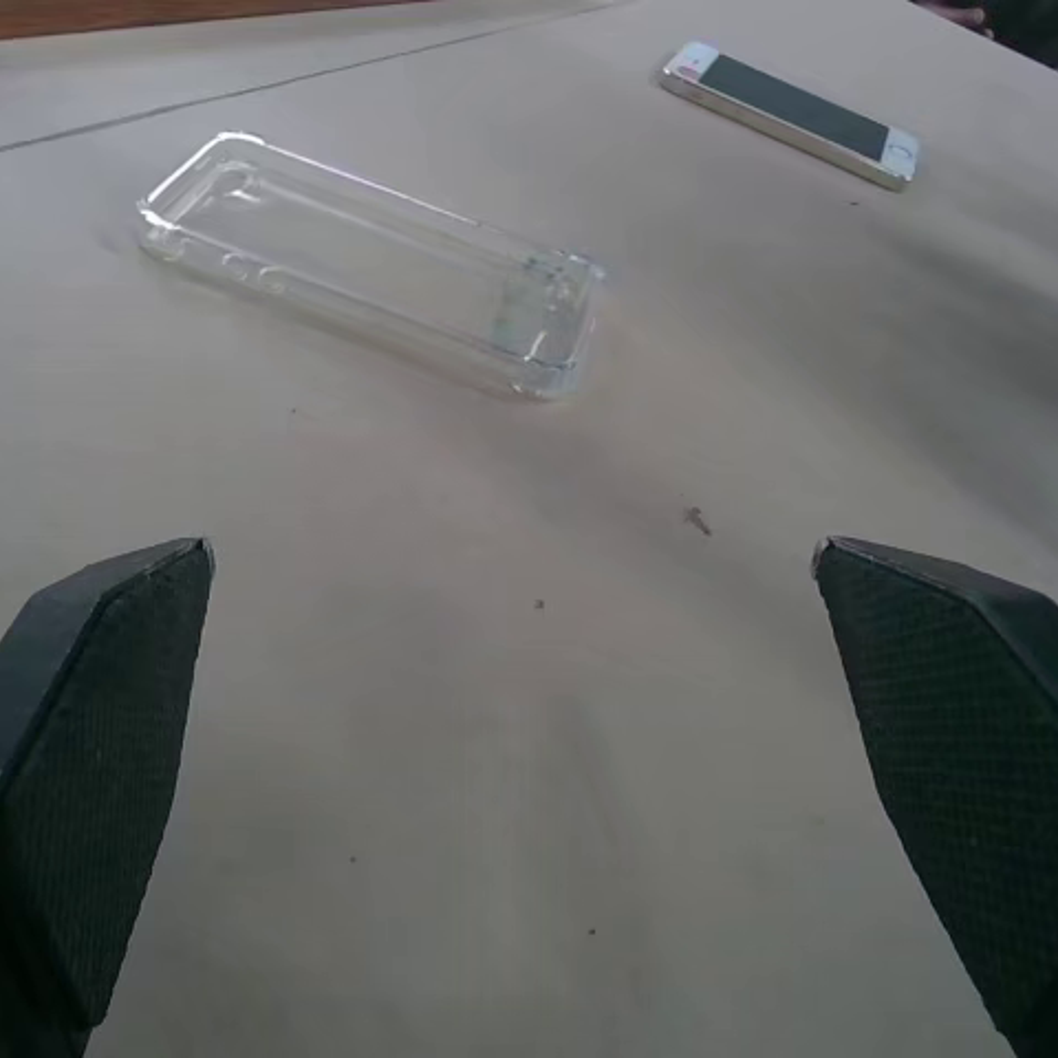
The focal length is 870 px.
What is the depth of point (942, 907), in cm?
7.8
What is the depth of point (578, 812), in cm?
14.3
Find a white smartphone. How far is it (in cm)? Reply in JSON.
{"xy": [849, 142], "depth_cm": 36.5}
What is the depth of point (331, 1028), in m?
0.11
